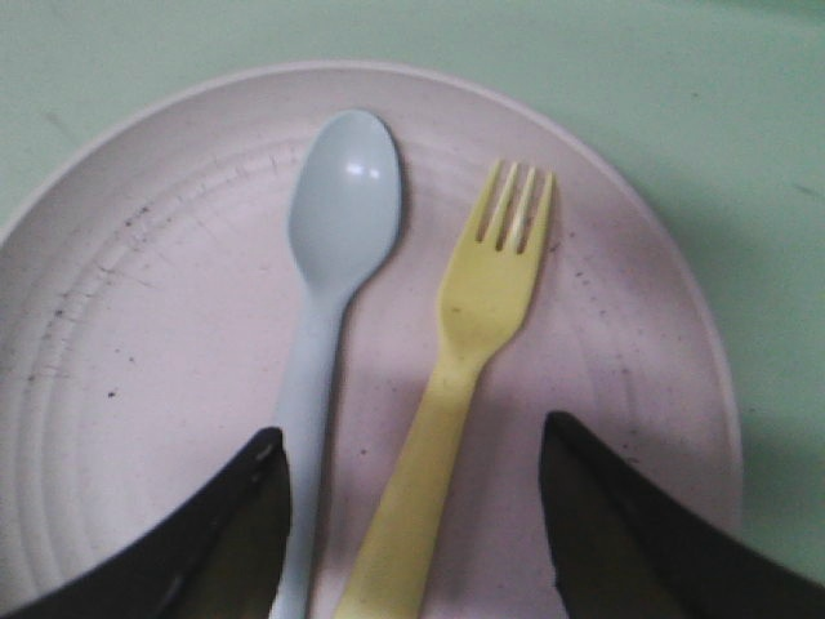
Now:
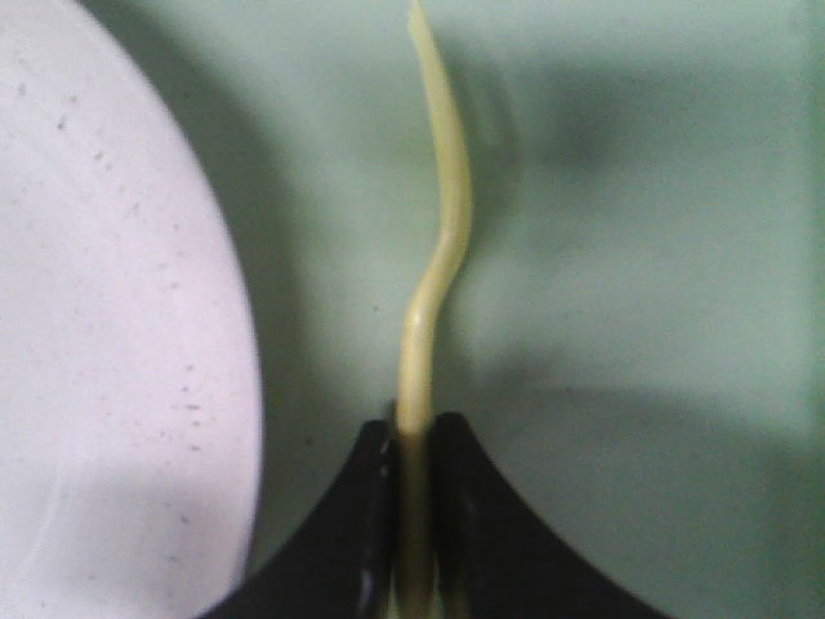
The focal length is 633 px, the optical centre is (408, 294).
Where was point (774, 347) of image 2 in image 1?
out of view
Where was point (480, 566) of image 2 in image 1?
on the gripper
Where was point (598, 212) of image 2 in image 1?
out of view
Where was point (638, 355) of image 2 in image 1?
out of view
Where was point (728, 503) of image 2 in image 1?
out of view
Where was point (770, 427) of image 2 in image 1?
out of view
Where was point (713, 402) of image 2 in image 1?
out of view
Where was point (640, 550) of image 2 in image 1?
out of view
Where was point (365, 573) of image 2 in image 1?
on the gripper
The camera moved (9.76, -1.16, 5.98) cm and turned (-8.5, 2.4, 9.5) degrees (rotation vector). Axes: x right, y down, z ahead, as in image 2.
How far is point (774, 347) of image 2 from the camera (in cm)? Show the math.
Match in image 1: out of view, so can't triangulate
Depth: about 12.6 cm
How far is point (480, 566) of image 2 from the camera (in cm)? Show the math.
Match in image 1: it moves with the camera, so can't triangulate
Depth: about 7.0 cm
